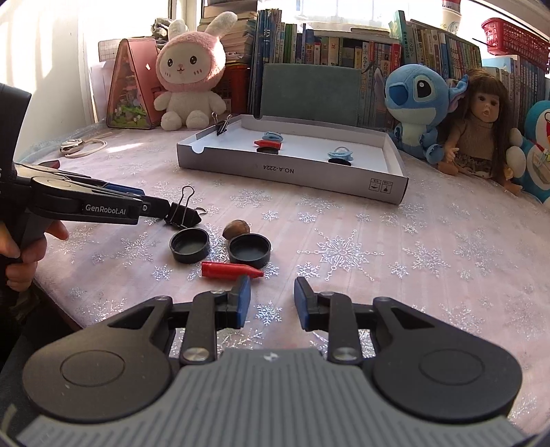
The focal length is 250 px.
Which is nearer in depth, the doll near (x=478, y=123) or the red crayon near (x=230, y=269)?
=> The red crayon
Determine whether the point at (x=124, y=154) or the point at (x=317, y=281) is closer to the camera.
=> The point at (x=317, y=281)
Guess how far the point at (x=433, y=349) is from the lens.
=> 2.0 inches
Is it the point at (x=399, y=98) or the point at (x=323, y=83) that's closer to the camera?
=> The point at (x=399, y=98)
